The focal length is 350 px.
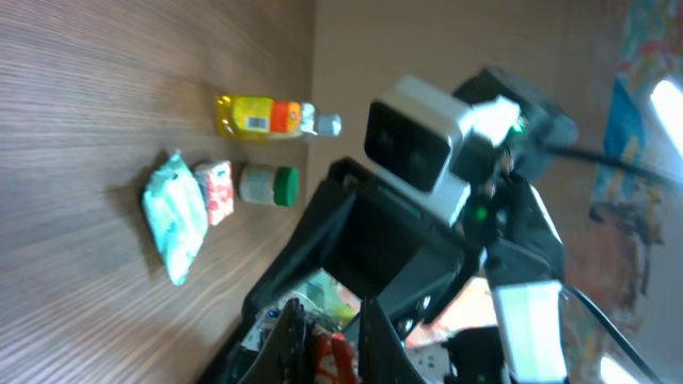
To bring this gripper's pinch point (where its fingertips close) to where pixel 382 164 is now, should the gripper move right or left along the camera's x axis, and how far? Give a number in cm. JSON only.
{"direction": "right", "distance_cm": 2.1}

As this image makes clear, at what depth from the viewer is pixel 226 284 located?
53.8 cm

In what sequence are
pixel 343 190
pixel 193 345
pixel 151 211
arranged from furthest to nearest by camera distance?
pixel 193 345 → pixel 151 211 → pixel 343 190

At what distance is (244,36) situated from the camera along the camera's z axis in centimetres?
51.5

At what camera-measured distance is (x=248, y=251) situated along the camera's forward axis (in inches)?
23.97

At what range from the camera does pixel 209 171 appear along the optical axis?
1.348 ft

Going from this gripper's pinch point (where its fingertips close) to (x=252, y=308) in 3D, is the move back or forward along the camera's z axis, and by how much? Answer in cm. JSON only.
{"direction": "forward", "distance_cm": 5.6}

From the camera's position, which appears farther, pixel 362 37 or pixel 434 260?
pixel 362 37

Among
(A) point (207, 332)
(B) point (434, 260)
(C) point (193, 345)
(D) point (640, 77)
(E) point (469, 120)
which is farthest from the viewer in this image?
(D) point (640, 77)

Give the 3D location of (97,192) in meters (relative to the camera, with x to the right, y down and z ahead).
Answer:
(-0.199, 0.000, 0.278)

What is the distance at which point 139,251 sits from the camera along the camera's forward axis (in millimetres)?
334

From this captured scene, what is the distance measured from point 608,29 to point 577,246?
1.728ft

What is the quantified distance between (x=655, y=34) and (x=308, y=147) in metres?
0.873

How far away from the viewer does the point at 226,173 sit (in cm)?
44.7

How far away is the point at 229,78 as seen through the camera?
48.1cm

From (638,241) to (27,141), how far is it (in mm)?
1091

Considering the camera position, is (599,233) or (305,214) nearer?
(305,214)

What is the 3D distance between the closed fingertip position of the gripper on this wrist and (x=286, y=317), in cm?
2.2

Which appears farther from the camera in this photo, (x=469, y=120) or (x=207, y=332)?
(x=207, y=332)

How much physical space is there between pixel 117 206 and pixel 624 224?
3.317 feet

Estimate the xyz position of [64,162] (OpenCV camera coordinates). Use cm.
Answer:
(-20.1, -2.2, 24.8)

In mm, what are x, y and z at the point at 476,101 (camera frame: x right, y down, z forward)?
(80, -54, 206)

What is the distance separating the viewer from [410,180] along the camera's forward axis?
17.2 cm

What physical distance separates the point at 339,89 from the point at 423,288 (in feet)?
2.794

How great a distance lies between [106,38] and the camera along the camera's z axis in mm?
273

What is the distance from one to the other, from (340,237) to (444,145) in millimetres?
89

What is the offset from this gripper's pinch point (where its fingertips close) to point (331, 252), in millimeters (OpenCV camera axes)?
(-6, 2, 113)
